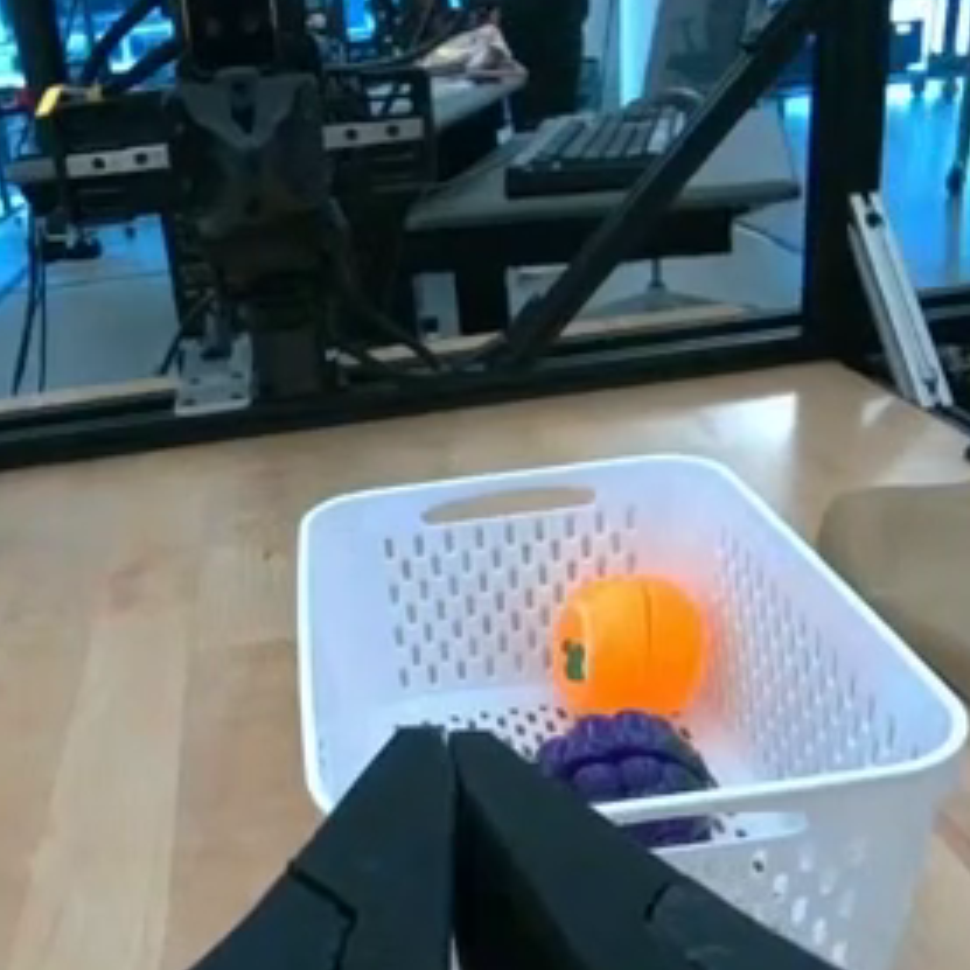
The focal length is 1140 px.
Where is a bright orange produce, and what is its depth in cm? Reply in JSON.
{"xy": [628, 628], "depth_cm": 38.3}
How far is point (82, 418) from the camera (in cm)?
77.9
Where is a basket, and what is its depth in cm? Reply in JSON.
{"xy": [439, 565], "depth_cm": 41.3}
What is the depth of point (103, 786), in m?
0.41
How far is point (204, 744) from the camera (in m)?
0.43
